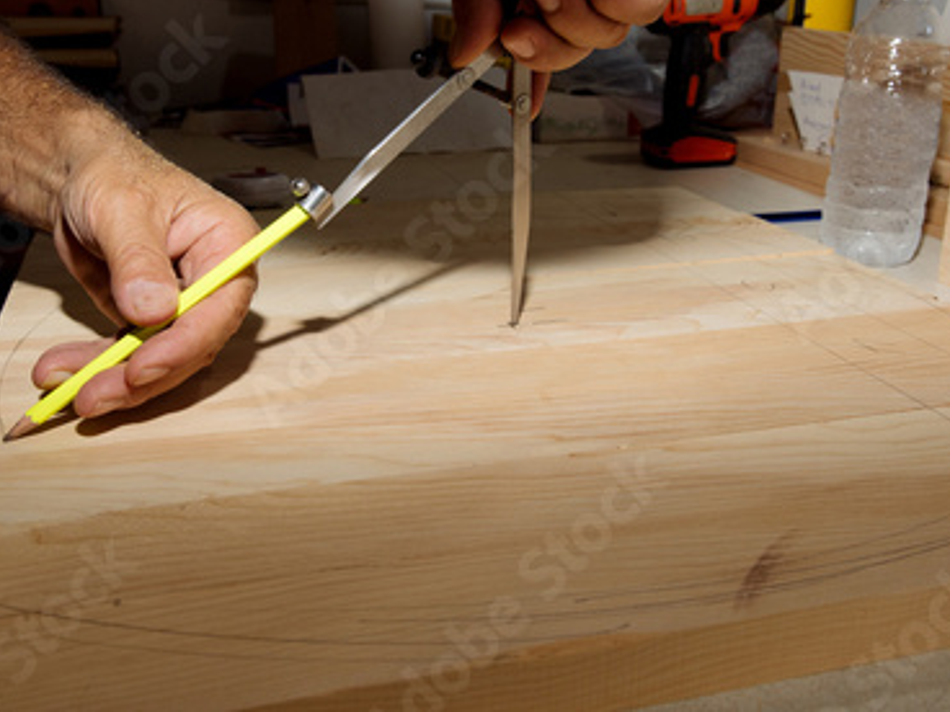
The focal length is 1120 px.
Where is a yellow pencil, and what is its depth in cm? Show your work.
Location: (151, 331)
Edges: (3, 439), (308, 210)
Size in pixels = √((308 − 3)² + (439 − 210)²) = 381 px
True size ≈ 17.4 cm
Depth = focal length × true size / size in pixels = 1120 × 17.4 / 381 = 51.1 cm
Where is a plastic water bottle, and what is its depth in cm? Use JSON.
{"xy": [886, 125], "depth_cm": 73.6}
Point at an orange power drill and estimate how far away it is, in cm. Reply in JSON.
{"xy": [695, 55], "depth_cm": 94.5}
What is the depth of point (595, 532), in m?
0.413
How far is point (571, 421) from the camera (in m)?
0.479
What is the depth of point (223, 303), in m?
0.511
